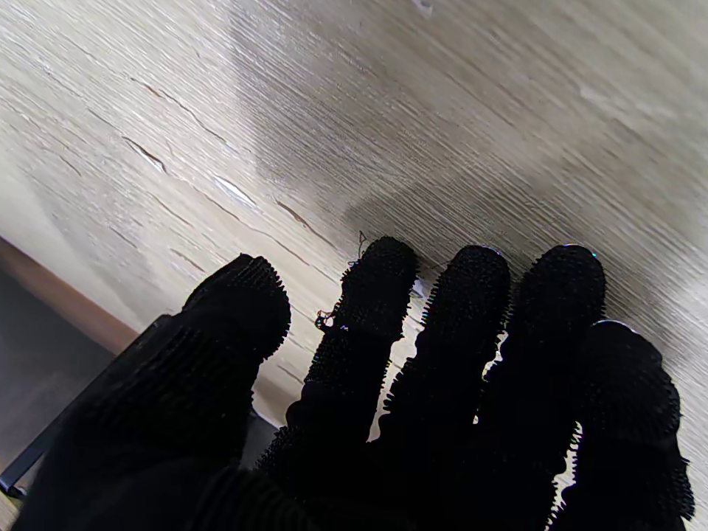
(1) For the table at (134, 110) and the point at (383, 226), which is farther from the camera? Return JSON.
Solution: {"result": "table at (134, 110)"}
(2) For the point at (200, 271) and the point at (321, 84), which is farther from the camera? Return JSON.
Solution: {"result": "point at (200, 271)"}
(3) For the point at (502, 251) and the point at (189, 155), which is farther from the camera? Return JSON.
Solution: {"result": "point at (189, 155)"}
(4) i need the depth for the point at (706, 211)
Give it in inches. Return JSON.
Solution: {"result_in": 2.6}
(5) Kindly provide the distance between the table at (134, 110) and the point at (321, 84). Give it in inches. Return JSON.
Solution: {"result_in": 3.2}
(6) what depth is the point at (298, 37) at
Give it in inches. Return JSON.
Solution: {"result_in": 3.3}
